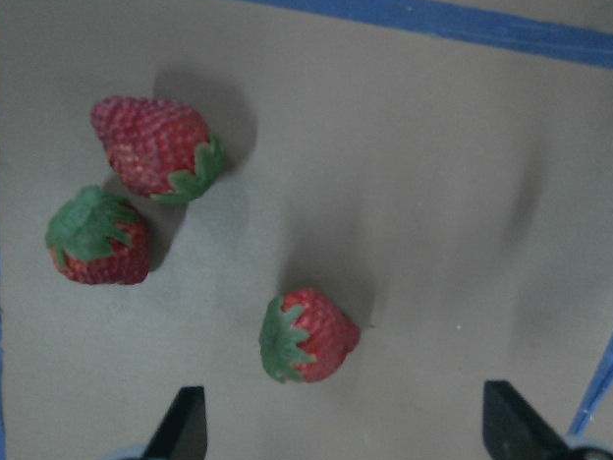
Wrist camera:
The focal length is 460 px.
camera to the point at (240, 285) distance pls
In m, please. 0.172 meters.
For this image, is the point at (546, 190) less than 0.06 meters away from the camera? No.
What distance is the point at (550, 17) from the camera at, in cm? 13.8 centimeters.
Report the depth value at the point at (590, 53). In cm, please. 14.0 centimeters.
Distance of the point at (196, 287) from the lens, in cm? 17.4 centimeters.
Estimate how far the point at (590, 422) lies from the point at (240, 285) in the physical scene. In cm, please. 14.9 centimeters.
